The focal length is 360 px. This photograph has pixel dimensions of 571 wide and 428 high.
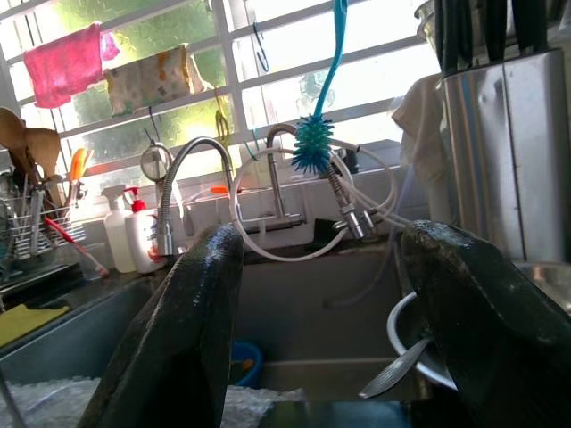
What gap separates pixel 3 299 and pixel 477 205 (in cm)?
86.8

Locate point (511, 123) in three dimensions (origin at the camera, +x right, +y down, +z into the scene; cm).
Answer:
(21.8, -8.3, 34.0)

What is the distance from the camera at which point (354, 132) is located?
2.368 ft

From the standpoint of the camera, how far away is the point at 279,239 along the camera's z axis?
28.39 inches

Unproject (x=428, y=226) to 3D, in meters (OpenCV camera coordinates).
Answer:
(0.037, 0.004, 0.092)

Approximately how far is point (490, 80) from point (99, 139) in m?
0.829

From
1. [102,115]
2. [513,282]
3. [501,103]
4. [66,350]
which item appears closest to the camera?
[513,282]

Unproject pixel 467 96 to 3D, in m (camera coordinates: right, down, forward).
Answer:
(0.182, -0.113, 0.355)

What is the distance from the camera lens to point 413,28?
65.0 centimetres

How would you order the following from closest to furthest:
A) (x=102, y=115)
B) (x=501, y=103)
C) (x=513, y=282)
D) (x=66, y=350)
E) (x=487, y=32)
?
(x=513, y=282), (x=501, y=103), (x=487, y=32), (x=66, y=350), (x=102, y=115)

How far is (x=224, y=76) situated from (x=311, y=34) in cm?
19.8

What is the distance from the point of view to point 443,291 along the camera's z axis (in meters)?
0.077

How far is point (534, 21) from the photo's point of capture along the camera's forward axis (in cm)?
34.6

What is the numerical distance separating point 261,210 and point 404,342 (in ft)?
1.629

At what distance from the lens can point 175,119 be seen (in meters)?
0.793

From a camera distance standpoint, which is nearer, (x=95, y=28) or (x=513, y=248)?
(x=513, y=248)

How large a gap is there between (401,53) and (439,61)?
0.290m

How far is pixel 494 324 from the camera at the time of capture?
6.1cm

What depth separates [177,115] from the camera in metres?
0.790

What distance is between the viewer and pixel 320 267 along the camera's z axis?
66.4 centimetres

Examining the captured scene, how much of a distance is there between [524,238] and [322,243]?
0.369m

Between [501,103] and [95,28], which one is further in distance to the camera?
[95,28]
